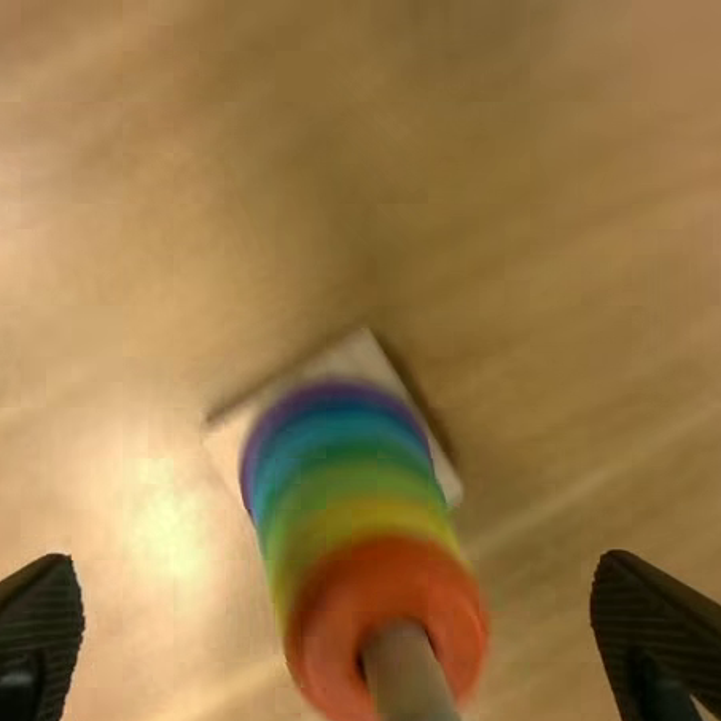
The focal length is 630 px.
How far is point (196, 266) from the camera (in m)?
0.263
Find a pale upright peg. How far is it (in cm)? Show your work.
Location: (406, 675)
Opposite edges: (377, 710), (448, 686)
Size in pixels = sqrt((448 - 377)^2 + (710 - 686)^2) = 75 px
True size ≈ 1.3 cm
Depth = focal length * true size / size in pixels = 630 * 1.3 / 75 = 10.9 cm
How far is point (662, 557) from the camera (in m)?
0.308
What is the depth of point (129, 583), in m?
0.282
